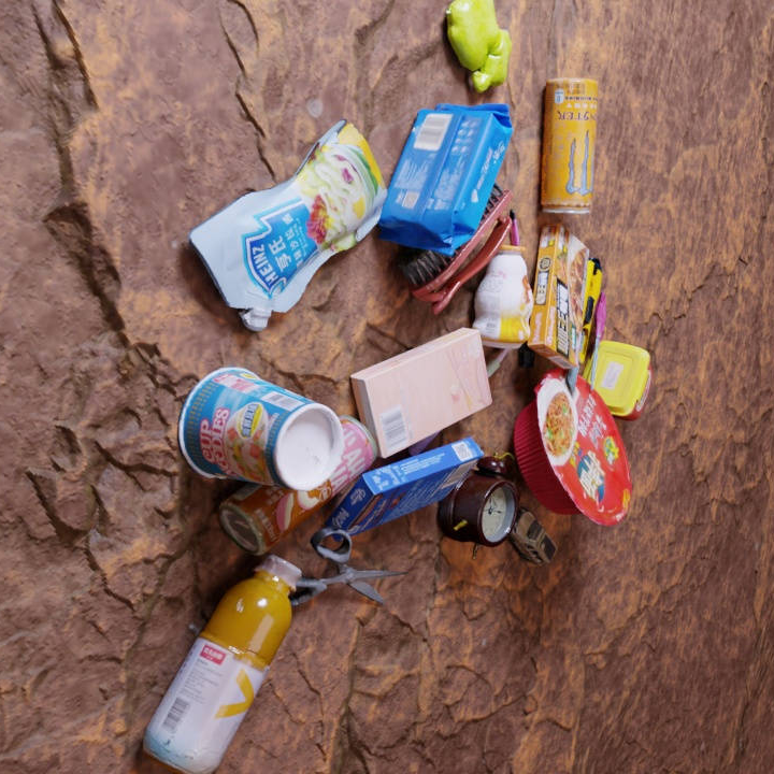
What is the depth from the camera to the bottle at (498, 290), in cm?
105.4
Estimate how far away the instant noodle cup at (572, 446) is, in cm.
115.2
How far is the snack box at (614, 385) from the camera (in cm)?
126.3
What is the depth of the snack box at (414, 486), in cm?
97.5
